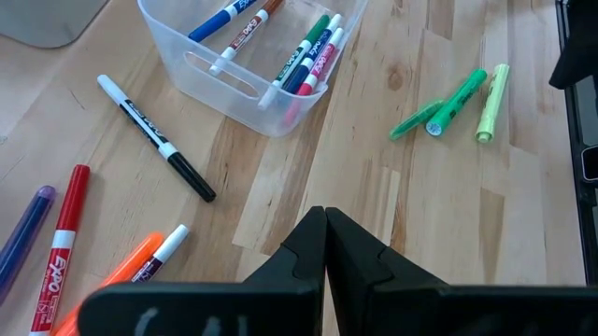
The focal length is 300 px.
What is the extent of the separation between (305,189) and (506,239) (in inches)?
8.48

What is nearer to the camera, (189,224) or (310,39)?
(189,224)

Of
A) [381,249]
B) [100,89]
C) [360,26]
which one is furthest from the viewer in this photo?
[360,26]

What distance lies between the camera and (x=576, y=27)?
26.4cm

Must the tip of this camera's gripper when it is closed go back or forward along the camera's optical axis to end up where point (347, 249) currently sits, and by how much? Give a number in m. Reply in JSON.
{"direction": "back", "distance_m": 0.035}

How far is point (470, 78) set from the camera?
1.153 ft

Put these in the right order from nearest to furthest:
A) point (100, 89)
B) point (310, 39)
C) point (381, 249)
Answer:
1. point (381, 249)
2. point (100, 89)
3. point (310, 39)

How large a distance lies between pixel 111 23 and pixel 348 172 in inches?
9.92

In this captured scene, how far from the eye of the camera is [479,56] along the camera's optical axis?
0.390m

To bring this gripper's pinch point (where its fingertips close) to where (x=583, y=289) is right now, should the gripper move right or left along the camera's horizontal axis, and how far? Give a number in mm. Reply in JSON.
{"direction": "right", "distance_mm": 24}

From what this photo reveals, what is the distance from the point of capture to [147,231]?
0.220 metres

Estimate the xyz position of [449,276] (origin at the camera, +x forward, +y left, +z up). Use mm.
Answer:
(273, -135, -96)

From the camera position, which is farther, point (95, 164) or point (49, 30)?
point (49, 30)

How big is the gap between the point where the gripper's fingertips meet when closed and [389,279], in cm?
5.0

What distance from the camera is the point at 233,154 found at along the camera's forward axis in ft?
0.845

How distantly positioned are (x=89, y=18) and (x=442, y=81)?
1.197 feet

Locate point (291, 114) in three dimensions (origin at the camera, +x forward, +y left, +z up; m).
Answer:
(0.225, 0.008, 0.042)

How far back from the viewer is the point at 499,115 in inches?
14.28

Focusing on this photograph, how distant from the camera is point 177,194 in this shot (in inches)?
9.23

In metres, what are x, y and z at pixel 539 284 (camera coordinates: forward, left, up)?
(0.296, -0.236, -0.112)

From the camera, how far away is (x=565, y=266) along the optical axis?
312 mm

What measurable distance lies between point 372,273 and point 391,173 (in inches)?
9.61

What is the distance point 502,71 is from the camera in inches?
14.48

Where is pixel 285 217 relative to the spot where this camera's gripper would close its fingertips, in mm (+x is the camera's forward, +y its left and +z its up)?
(142, 23, -19)

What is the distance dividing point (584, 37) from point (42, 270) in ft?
1.469

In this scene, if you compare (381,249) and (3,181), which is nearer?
(381,249)

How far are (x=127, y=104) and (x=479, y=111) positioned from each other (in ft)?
1.208
